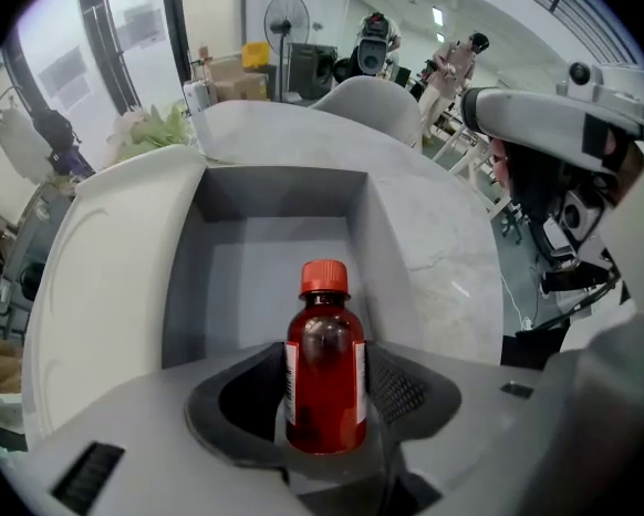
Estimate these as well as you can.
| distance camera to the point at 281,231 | 0.148 m |
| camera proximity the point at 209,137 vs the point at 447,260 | The point at 447,260 |
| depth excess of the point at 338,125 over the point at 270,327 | 0.148 m |
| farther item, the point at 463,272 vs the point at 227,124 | The point at 227,124 |
